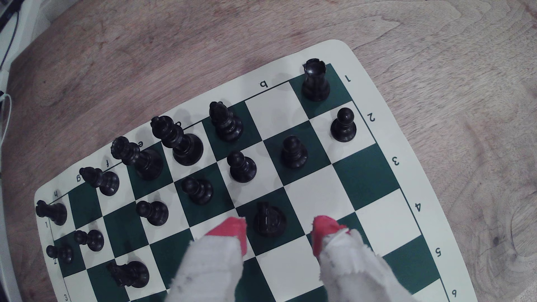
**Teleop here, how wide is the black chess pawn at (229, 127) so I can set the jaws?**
0.017 m wide.

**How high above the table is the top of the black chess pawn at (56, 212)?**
It reaches 0.034 m.

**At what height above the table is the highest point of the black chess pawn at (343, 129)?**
It reaches 0.031 m.

